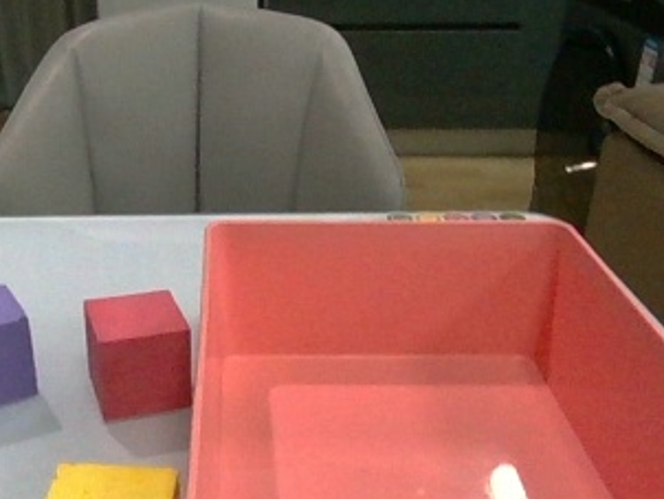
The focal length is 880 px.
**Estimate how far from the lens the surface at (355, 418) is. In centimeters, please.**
Around 57.1cm

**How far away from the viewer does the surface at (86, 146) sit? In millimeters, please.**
Around 1037mm

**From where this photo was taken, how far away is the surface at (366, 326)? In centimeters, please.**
Around 63.3cm

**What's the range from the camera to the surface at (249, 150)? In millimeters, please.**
Around 1055mm

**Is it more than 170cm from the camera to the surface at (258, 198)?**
No

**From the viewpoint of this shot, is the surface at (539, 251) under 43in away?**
Yes

